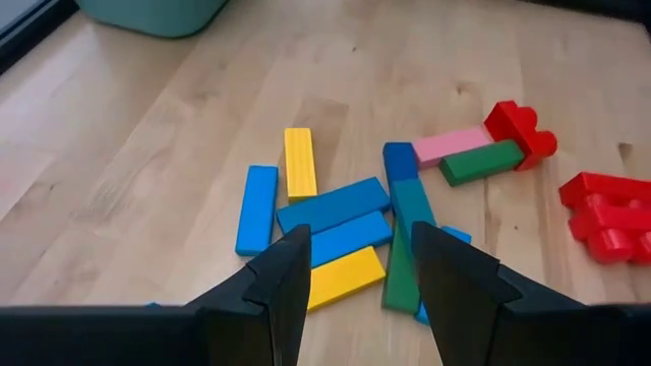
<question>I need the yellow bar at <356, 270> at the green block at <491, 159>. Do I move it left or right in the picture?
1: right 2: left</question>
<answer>1</answer>
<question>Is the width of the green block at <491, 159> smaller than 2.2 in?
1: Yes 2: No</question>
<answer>1</answer>
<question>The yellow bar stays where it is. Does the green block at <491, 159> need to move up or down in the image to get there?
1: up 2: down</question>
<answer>2</answer>
